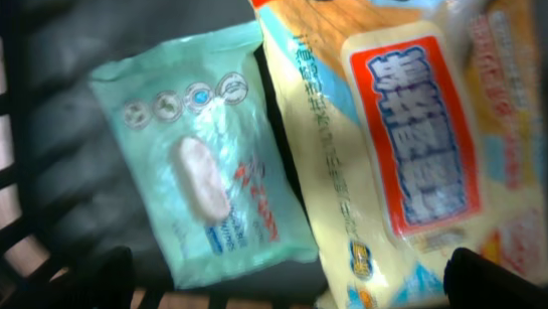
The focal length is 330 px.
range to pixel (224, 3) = 15.4 centimeters
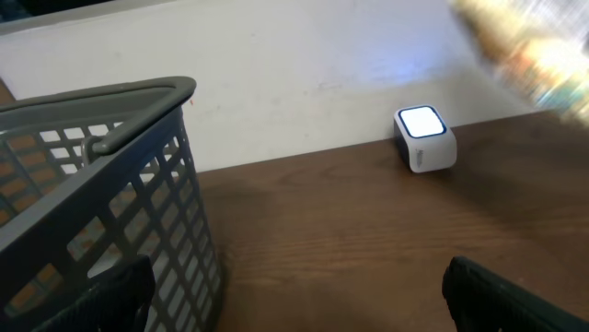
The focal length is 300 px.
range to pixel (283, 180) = 62.2 centimeters
